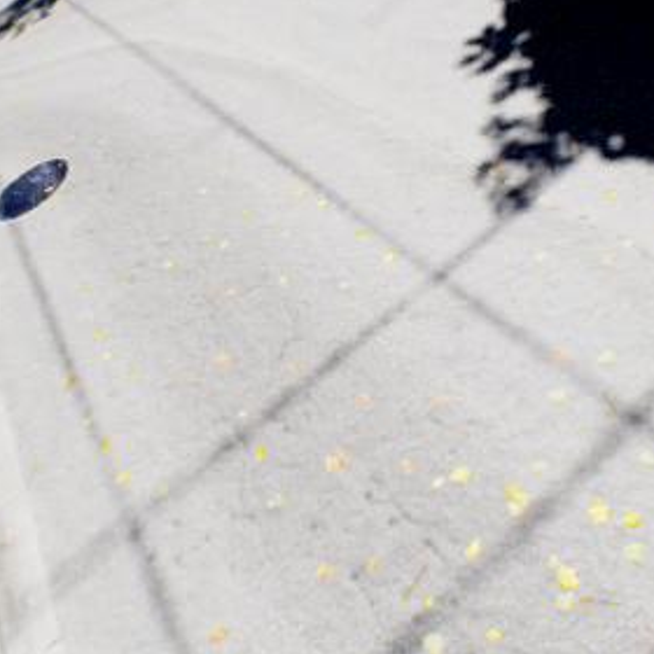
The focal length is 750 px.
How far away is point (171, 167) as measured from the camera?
8.39 meters

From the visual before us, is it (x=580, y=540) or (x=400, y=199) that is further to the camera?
(x=400, y=199)

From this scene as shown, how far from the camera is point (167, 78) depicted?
33.0 ft

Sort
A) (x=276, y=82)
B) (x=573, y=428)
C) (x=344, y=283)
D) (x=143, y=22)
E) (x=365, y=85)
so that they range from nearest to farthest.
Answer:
1. (x=573, y=428)
2. (x=344, y=283)
3. (x=365, y=85)
4. (x=276, y=82)
5. (x=143, y=22)

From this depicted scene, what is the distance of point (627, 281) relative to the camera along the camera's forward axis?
4.85 meters

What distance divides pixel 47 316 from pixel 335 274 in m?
3.10

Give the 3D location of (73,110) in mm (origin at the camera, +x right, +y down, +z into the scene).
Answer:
(-3700, -3199, 10653)

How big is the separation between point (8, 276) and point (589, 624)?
6.81m

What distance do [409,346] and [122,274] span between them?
11.0 ft

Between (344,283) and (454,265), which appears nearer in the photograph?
(454,265)

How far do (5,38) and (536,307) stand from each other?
1391cm

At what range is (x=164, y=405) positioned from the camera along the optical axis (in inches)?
236

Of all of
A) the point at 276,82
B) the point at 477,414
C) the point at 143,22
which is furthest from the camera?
the point at 143,22

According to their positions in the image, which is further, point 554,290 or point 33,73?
point 33,73

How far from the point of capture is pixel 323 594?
14.8ft

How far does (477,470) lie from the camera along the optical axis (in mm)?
4539

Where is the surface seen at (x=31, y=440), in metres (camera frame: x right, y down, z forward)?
(-2.35, 0.83, 6.41)

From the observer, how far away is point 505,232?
557 centimetres

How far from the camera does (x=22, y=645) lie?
5.19 metres

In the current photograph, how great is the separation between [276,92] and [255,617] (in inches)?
229

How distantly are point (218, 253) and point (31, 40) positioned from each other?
385 inches

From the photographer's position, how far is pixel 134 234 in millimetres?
7766

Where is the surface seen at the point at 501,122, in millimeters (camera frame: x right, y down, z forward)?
(1561, -1839, 6393)
